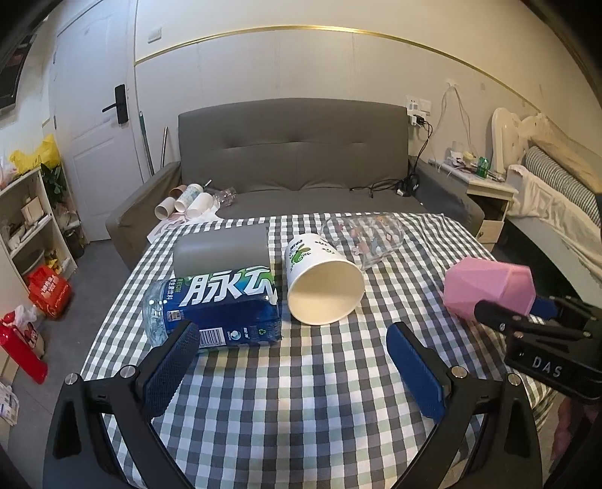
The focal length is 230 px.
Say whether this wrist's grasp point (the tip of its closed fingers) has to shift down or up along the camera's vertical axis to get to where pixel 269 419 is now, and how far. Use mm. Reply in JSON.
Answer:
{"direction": "down", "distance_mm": 89}

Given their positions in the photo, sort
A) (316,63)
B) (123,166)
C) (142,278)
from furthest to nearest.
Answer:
(123,166), (316,63), (142,278)

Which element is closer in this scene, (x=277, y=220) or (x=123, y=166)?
(x=277, y=220)

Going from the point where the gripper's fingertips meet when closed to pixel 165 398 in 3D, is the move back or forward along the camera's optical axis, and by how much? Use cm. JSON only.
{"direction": "back", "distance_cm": 6.6}

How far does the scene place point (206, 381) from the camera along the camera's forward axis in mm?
171

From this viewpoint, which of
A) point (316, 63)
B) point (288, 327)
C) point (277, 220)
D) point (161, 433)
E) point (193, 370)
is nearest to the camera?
point (161, 433)

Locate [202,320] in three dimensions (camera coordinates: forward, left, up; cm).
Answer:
(15.9, 6.7, -4.7)

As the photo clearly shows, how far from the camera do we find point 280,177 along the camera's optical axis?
41.74 inches

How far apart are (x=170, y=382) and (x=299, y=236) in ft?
0.69

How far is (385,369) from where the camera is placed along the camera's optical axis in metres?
0.17

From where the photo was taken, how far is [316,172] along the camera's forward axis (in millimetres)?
1047

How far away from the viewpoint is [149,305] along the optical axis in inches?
6.13

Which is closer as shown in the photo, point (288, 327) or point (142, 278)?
point (288, 327)

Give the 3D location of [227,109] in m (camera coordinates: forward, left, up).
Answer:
(0.920, 0.311, 0.713)

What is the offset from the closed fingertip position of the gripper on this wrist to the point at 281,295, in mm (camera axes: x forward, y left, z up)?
(122, 11, -7)

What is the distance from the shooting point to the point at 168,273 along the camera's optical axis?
0.955 ft

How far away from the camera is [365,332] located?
0.21 m

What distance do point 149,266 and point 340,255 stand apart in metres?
0.28

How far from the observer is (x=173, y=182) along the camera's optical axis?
1015 mm

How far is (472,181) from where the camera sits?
32.59 inches

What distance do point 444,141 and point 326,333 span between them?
1.46 meters

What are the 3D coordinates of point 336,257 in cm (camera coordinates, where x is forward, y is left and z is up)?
(19.4, -3.7, 0.0)

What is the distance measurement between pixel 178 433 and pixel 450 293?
280 mm

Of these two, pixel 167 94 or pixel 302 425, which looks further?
pixel 167 94

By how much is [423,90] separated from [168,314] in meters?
1.48

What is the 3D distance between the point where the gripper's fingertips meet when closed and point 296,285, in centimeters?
8.0

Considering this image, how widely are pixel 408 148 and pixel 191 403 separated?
4.540 feet
